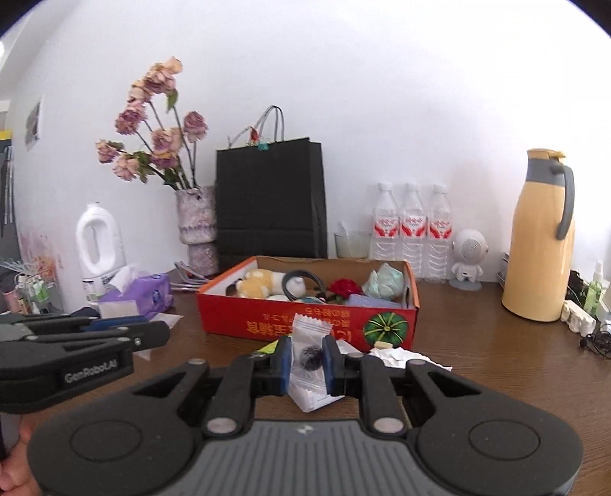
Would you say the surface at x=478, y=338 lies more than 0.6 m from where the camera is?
no
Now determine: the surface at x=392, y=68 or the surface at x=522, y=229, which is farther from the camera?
surface at x=392, y=68
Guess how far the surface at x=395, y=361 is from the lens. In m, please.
0.298
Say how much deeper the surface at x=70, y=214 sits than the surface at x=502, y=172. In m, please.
0.537
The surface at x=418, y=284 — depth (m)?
0.613
